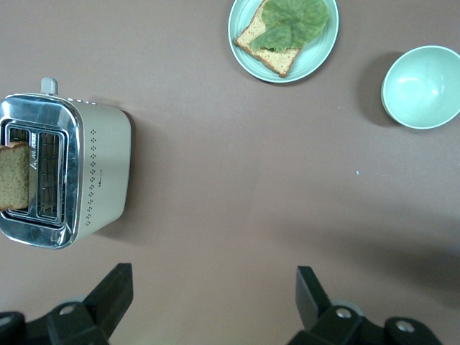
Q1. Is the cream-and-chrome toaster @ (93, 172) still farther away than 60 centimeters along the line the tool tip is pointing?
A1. No

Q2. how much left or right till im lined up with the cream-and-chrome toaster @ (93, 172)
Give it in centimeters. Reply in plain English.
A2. Lining my fingers up with the cream-and-chrome toaster @ (93, 172) takes a sideways move of 22.7 centimeters to the left.

